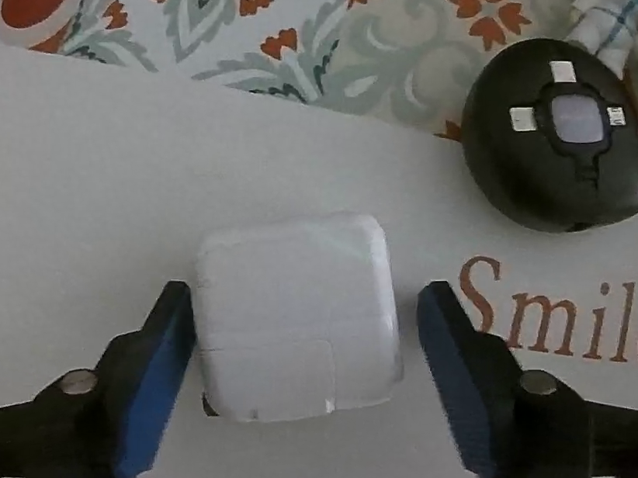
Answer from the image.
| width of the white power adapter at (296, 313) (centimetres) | 4.3 |
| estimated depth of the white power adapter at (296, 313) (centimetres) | 9.7 |
